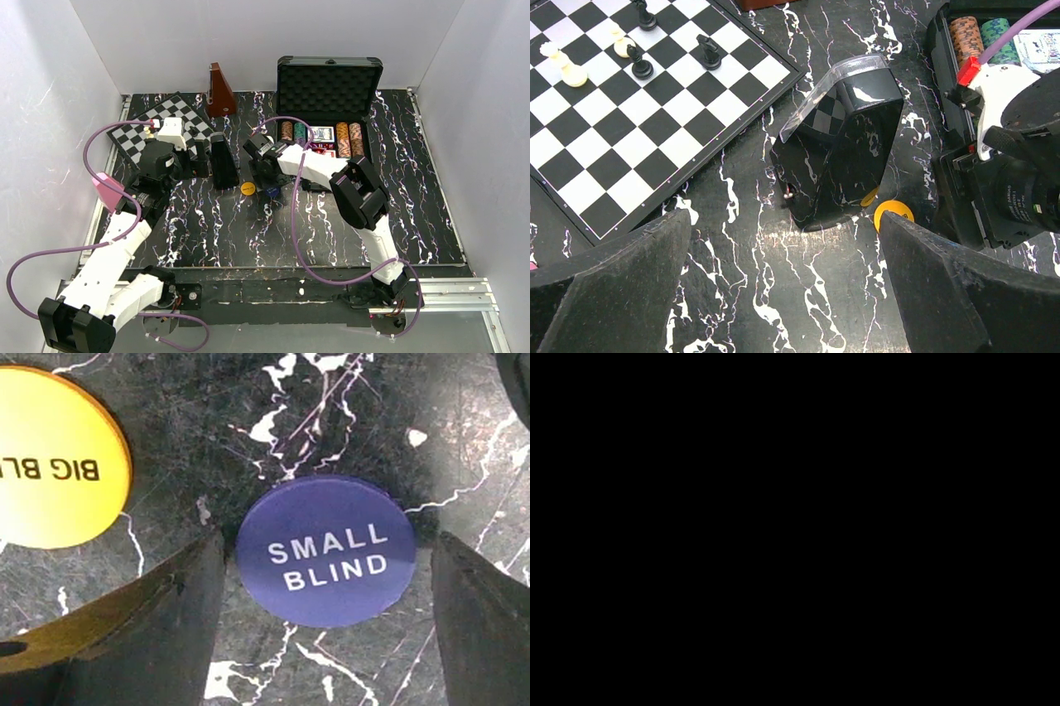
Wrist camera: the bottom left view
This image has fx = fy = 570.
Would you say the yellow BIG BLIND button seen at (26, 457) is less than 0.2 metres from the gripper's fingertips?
yep
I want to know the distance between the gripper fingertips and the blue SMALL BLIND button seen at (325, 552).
Close to 3 millimetres.
